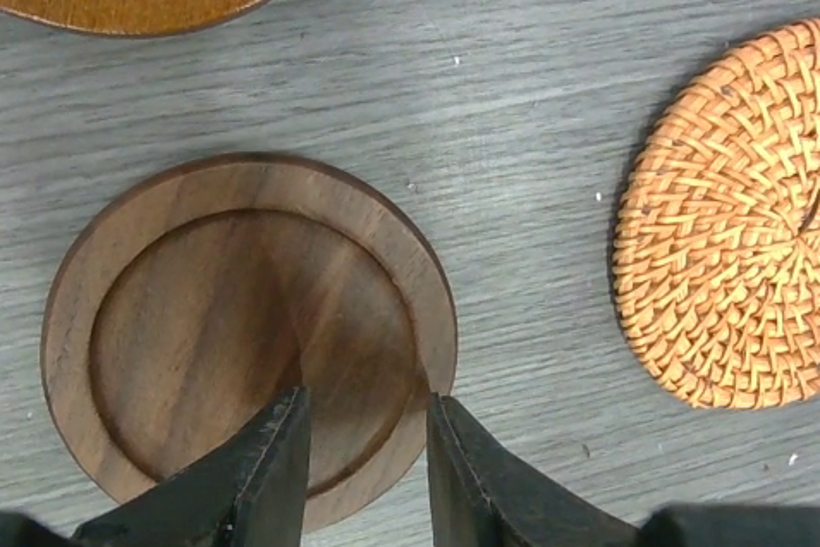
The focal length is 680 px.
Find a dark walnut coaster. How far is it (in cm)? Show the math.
Pixel: (243, 279)
Opposite edges: (49, 305), (455, 367)
Size in the image = √((455 - 49)² + (367 - 305)²) = 411 px
Real size ≈ 8.7 cm
Distance from the camera = focal length × real size / size in the image = 680 × 8.7 / 411 = 14.4 cm
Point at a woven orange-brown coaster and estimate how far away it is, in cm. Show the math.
Pixel: (771, 236)
Opposite edges: (769, 33), (769, 405)
Size in the image = 405 - 33 = 372 px
Real size ≈ 9.4 cm
Distance from the camera = focal length × real size / size in the image = 680 × 9.4 / 372 = 17.2 cm
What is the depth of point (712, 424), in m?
0.187
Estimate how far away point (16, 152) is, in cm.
12.8
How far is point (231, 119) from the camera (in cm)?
13.5
